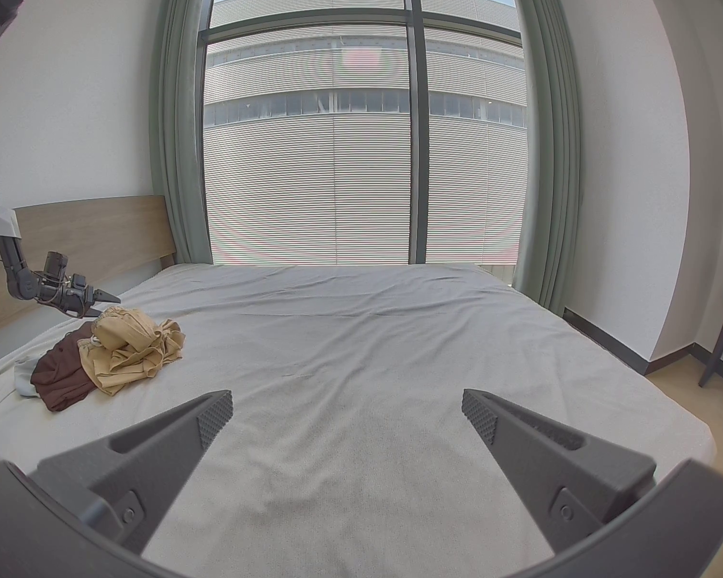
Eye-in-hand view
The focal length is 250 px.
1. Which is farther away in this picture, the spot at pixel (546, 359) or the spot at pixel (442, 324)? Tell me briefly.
The spot at pixel (442, 324) is deeper.
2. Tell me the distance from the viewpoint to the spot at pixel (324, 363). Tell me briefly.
It's 59.3 centimetres away.
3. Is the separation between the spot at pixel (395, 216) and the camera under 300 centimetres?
yep
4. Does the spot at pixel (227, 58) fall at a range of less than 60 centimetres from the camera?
nope
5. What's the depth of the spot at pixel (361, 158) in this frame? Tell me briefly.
Somewhere near 141.8 centimetres.
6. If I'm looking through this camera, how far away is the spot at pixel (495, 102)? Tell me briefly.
The spot at pixel (495, 102) sits about 122.6 centimetres away.
